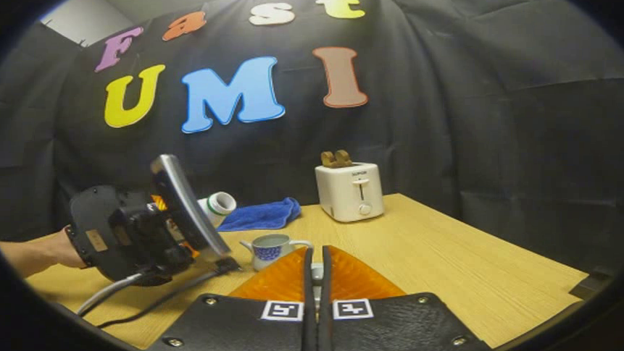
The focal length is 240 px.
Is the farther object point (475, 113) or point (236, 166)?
point (236, 166)

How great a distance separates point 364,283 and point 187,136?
31.42 inches

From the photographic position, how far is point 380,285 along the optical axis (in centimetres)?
9.1

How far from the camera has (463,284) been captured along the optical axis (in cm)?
20.2

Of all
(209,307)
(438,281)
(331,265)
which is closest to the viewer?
(209,307)

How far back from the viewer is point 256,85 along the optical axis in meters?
0.704

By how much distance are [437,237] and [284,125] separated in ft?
1.881

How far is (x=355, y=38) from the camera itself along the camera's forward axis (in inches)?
27.91

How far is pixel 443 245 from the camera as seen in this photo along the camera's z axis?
1.048 feet

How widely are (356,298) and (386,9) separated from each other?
107.5 cm

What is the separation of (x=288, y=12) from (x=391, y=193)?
0.907 metres

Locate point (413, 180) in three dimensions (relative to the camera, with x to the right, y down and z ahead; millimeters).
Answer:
(336, 22, 707)

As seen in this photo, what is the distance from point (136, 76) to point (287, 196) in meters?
0.879

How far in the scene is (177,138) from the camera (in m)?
0.709

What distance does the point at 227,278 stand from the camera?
0.323 metres

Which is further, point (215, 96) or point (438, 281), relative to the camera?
point (215, 96)

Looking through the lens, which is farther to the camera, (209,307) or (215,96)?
(215,96)

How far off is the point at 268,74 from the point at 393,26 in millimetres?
541

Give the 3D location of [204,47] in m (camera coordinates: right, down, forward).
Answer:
(-0.426, -0.574, 0.700)

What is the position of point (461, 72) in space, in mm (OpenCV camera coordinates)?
(447, -336, 506)

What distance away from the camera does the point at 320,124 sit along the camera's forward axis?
73.1 cm

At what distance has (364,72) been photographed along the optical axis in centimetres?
71.6

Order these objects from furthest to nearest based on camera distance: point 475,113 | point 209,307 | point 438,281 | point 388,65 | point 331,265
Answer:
point 388,65 > point 475,113 > point 438,281 > point 331,265 > point 209,307
